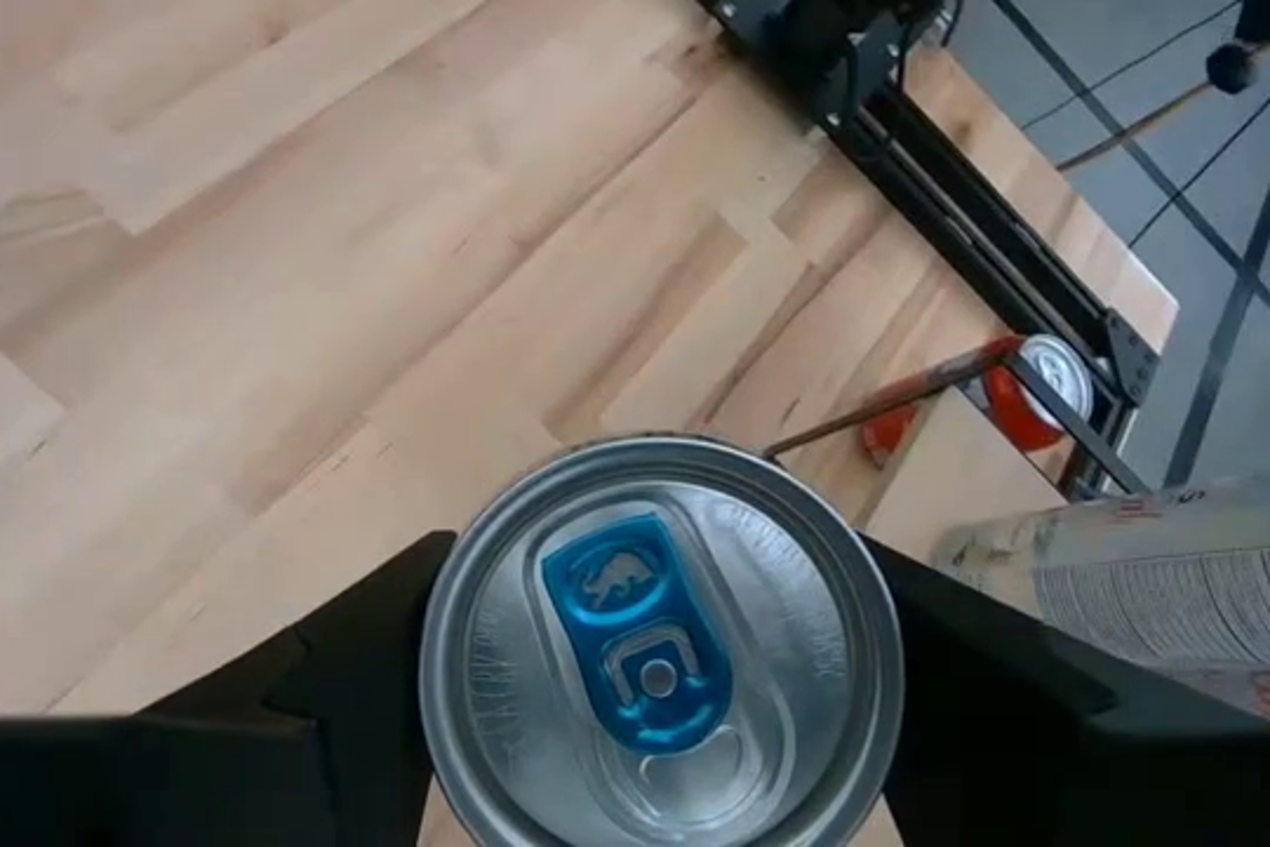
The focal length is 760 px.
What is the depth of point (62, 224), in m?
0.361
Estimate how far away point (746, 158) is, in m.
0.534
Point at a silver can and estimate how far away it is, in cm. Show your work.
Position in the image: (664, 643)
Edges: (424, 639), (899, 639)
Span in the image = 899 − 424 = 475 px
Physical span ≈ 5.1 cm
Depth = focal length × physical span / span in the image = 760 × 5.1 / 475 = 8.2 cm
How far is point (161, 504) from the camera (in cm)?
34.5
